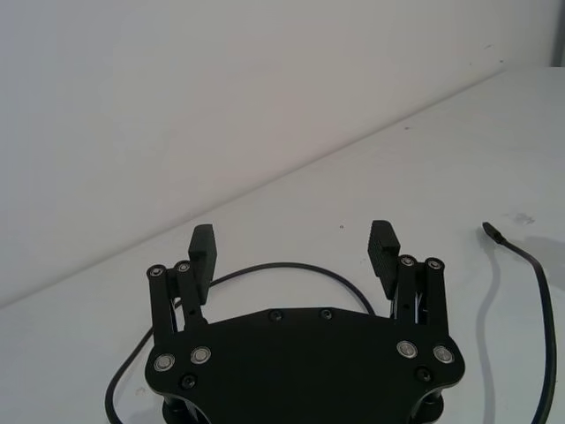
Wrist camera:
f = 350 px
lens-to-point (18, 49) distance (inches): 12.9
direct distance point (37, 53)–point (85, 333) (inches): 12.1
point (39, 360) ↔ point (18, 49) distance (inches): 12.9
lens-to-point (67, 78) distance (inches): 14.2
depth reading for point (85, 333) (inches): 16.1
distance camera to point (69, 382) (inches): 14.2
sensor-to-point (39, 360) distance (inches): 15.2
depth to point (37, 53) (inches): 13.3
